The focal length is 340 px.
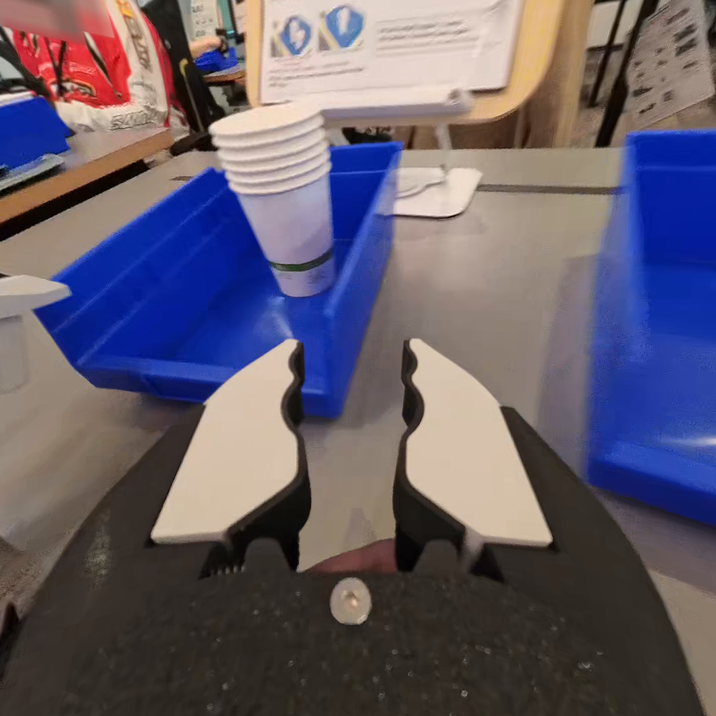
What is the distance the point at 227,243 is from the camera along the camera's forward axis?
40.0 cm

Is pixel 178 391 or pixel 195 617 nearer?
pixel 195 617

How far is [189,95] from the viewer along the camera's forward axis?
1297mm

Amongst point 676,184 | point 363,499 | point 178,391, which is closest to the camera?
point 363,499

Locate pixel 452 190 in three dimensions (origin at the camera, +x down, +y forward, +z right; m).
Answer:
(-0.240, 0.494, 0.135)

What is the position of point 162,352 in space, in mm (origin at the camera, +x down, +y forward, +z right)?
(-4, 316, -184)

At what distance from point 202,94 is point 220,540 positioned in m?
1.72

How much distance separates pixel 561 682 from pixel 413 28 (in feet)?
1.58

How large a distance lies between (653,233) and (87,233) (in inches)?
30.61

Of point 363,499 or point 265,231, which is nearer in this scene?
point 363,499

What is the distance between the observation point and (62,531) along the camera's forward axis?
0.696 ft

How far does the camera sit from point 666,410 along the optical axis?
0.22 meters

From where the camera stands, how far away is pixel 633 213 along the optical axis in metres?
0.20

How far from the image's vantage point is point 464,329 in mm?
297

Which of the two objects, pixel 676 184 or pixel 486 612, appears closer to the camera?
pixel 486 612

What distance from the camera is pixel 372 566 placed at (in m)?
0.17

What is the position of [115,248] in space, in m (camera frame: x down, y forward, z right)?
(-0.090, 0.278, -0.199)

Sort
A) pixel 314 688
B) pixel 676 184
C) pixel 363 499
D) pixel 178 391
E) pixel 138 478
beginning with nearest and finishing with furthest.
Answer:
pixel 314 688, pixel 138 478, pixel 363 499, pixel 178 391, pixel 676 184

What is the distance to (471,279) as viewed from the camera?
0.35 m

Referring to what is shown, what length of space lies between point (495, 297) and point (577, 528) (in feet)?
0.95

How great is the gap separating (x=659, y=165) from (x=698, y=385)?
0.18 metres

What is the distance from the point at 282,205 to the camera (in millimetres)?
284

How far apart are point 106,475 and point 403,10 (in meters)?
0.50
